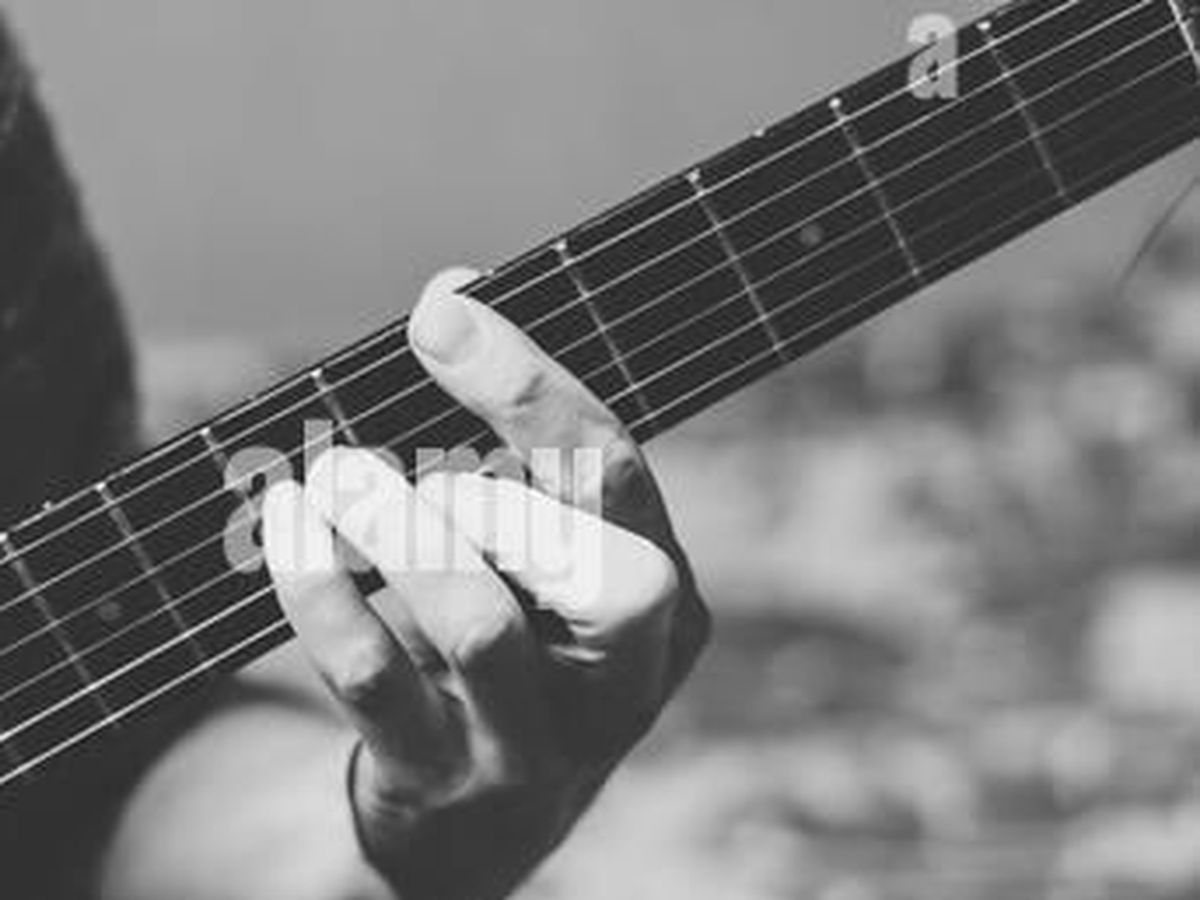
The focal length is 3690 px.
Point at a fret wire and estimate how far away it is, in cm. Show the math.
Pixel: (736, 264)
Opposite edges: (690, 173), (785, 362)
Size in pixels = √((785 − 690)² + (362 − 173)²) = 212 px
Real size ≈ 4.7 cm
Depth = focal length × real size / size in pixels = 3690 × 4.7 / 212 = 81.8 cm
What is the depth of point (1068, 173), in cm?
81.3
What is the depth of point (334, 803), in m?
0.912
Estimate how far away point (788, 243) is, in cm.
82.0
